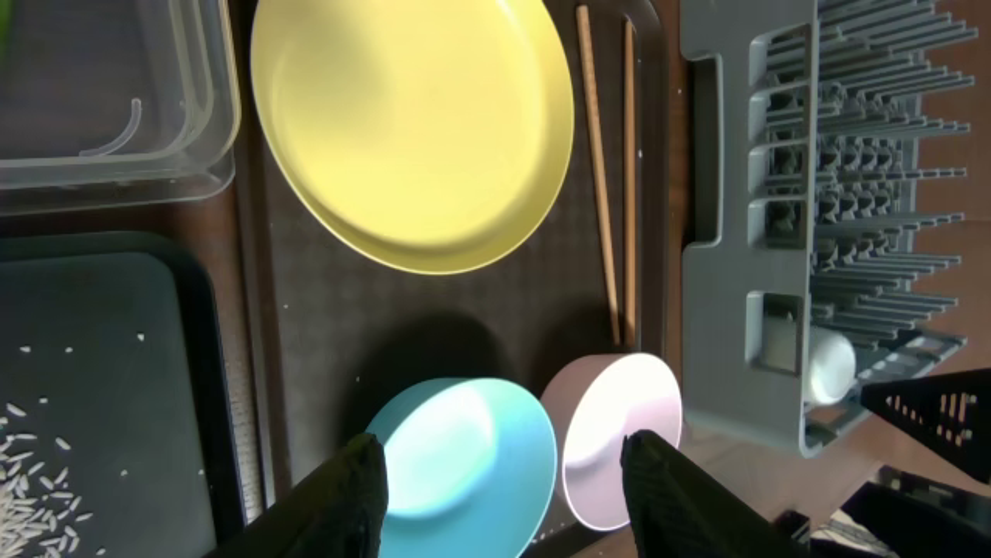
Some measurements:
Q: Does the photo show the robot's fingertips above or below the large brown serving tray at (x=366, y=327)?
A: below
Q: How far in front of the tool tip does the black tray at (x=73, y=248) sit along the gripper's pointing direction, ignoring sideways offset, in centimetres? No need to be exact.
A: 11
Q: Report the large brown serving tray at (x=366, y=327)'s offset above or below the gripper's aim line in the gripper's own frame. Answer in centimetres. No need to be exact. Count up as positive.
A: -7
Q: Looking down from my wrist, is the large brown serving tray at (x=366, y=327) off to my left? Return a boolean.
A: true
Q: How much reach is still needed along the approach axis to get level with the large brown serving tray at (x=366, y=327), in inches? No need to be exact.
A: 6
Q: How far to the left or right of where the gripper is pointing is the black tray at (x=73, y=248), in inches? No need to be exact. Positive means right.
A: -7
